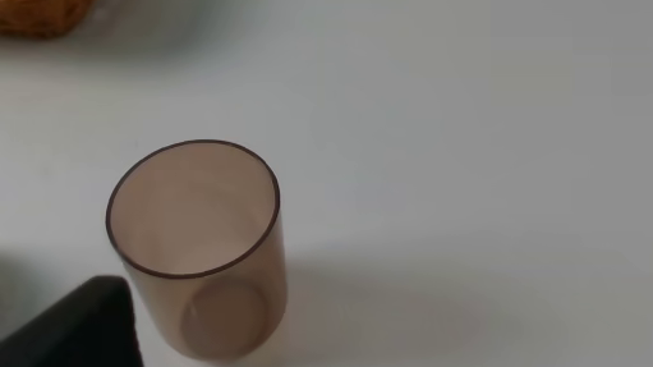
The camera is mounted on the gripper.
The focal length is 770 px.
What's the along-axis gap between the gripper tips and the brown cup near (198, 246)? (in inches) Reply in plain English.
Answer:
The gripper's remaining advance to be level with the brown cup near (198, 246) is 9.1 inches.
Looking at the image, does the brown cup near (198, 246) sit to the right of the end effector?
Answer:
no
